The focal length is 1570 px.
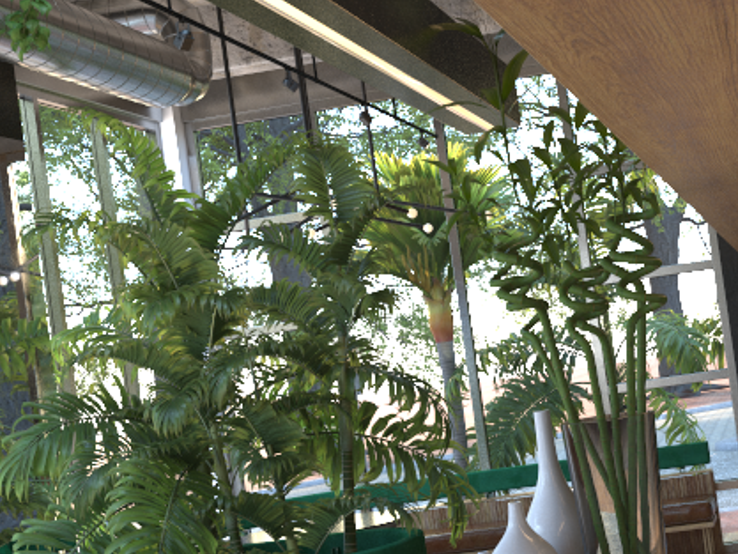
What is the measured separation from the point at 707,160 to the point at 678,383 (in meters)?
8.86

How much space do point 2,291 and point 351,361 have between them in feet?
6.24

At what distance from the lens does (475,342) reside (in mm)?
11861

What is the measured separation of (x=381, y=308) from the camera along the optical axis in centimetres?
782

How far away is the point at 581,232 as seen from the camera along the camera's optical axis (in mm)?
11600

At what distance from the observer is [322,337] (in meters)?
8.40

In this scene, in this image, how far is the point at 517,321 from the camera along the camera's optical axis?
1178 centimetres

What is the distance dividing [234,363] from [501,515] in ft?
14.2

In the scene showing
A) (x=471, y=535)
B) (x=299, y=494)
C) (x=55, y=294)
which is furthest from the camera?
(x=299, y=494)

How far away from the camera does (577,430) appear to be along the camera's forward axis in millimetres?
3224

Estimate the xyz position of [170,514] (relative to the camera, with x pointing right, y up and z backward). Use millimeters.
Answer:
(-944, -1151, -7833)

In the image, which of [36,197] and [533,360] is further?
[533,360]

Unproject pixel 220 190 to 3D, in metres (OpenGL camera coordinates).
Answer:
(-1.12, 0.67, -12.42)

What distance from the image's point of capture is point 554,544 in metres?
3.32

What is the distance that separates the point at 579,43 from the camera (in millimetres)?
1491

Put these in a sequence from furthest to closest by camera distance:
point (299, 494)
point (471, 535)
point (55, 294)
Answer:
point (299, 494)
point (471, 535)
point (55, 294)

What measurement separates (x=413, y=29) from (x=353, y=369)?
5.53 meters

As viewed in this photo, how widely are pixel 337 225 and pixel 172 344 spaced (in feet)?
3.46

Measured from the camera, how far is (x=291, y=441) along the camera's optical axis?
8306mm

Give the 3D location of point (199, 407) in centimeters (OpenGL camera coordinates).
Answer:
(-83, -65, -801)

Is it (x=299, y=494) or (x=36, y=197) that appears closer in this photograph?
(x=36, y=197)

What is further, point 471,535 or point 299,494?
point 299,494

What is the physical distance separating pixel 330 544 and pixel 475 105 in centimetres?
551
